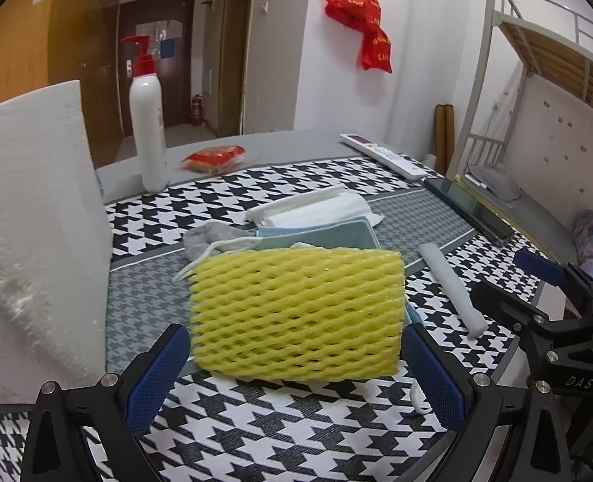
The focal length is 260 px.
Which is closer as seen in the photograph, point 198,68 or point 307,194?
point 307,194

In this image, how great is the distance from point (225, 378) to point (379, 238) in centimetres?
19.1

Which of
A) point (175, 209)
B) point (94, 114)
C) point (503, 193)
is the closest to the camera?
point (175, 209)

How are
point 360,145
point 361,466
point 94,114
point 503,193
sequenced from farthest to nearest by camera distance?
point 94,114 → point 503,193 → point 360,145 → point 361,466

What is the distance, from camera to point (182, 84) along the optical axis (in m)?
2.816

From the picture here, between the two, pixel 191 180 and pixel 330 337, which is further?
pixel 191 180

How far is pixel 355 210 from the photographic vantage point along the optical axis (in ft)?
0.885

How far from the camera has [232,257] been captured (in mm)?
132

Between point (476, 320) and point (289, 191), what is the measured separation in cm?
24.4

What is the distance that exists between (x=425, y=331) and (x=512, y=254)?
0.979ft

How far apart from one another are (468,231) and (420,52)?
181.7 centimetres

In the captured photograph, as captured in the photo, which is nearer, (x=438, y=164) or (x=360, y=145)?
(x=360, y=145)

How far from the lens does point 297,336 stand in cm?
11.4

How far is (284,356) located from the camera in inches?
4.64

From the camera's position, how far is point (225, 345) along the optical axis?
0.124m

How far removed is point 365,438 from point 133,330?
0.538ft

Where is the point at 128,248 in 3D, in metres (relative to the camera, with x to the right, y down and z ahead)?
(-0.159, 0.005, 0.204)

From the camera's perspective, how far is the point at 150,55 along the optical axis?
0.642 ft

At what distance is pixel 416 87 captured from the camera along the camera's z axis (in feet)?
4.903

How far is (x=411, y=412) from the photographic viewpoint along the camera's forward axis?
119 millimetres

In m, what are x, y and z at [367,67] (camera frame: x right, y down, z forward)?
(0.406, -0.996, 1.182)

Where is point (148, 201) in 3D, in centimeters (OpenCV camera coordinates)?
(-17.5, -4.8, 26.6)

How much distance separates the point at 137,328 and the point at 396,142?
2002 mm
